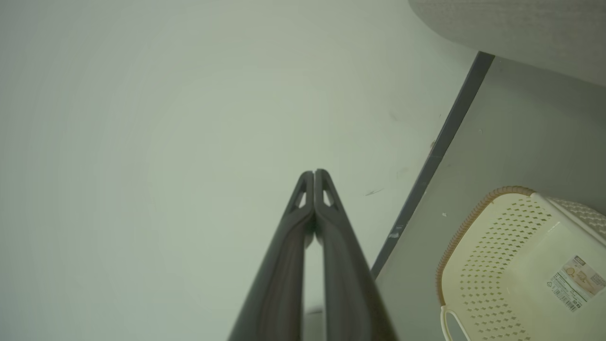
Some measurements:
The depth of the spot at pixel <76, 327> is 109.6 centimeters.
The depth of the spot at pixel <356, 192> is 71.9 centimeters.
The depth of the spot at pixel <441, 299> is 44.4 centimeters.
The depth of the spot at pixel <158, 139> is 55.1 centimeters.
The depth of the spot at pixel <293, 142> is 59.4 centimeters.
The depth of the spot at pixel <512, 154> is 46.2 centimeters.
